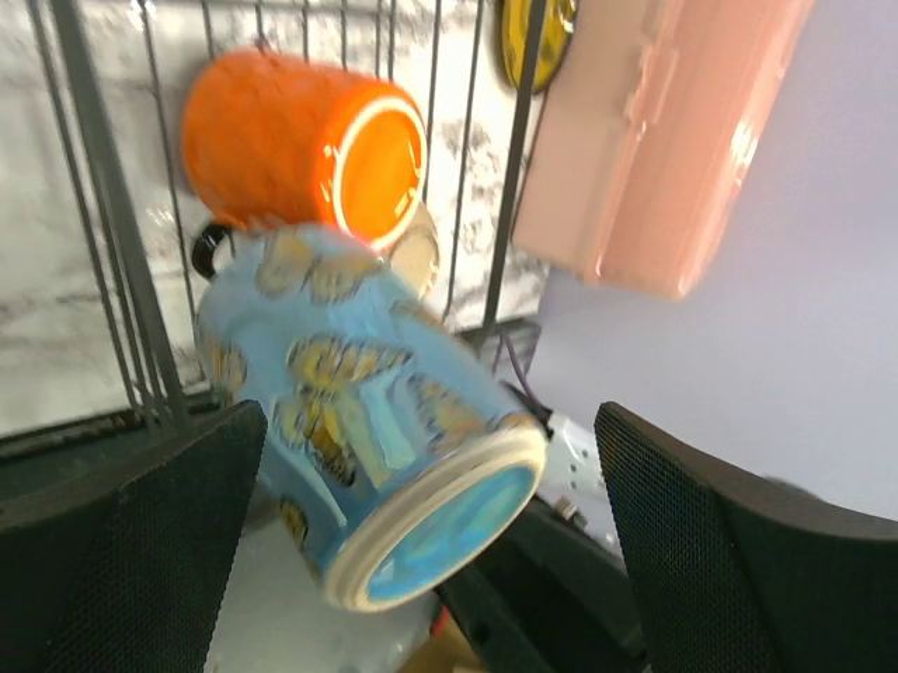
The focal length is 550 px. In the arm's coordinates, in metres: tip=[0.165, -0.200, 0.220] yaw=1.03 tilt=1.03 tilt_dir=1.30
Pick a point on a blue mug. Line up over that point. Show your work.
Blue mug: pixel (380, 449)
Where the gripper would land: (343, 373)
Gap right in the image ≈ -0.013 m, ignoring height (the point only appears right of the landing spot because of the viewpoint)
Gap up in the image ≈ -0.006 m
Image right, in the arm's axes = (cos(yaw), sin(yaw)) = (cos(1.03), sin(1.03)) = (0.515, 0.857)
Image up, in the arm's axes = (-sin(yaw), cos(yaw)) = (-0.857, 0.515)
Move = gap right × image right + gap up × image up = -0.013 × (0.515, 0.857) + (-0.006) × (-0.857, 0.515) = (-0.002, -0.014) m
Target = tip + move = (0.165, -0.200) + (-0.002, -0.014) = (0.163, -0.214) m
Distance to move = √((-0.002)² + (-0.014)²) = 0.014 m
Already lined up (within 0.02 m)? 0.014 < 0.02, so yes
